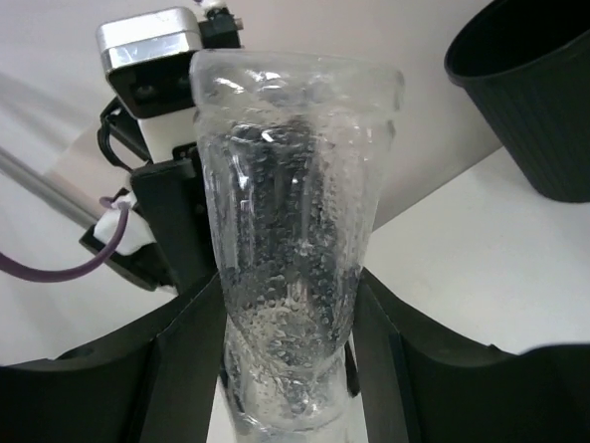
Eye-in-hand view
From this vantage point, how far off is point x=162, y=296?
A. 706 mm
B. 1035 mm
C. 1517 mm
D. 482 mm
B
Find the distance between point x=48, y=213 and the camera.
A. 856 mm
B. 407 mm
A
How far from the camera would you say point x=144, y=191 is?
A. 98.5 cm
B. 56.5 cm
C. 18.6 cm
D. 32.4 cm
C
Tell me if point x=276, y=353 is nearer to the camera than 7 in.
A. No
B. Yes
B
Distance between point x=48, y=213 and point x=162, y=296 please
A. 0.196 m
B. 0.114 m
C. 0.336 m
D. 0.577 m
C
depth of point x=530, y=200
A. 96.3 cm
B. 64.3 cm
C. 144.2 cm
B
